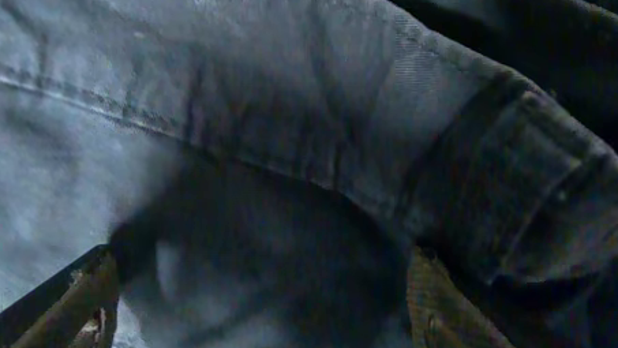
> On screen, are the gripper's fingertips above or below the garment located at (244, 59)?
In the 2D image, the gripper's fingertips are below the garment located at (244, 59).
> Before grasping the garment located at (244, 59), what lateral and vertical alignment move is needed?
Pointing the fingers straight at the garment located at (244, 59) calls for a shift of 0.4 cm left and 4.1 cm up.
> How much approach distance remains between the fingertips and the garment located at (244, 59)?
For the fingertips to be even with the garment located at (244, 59), the arm must advance 2.5 cm.
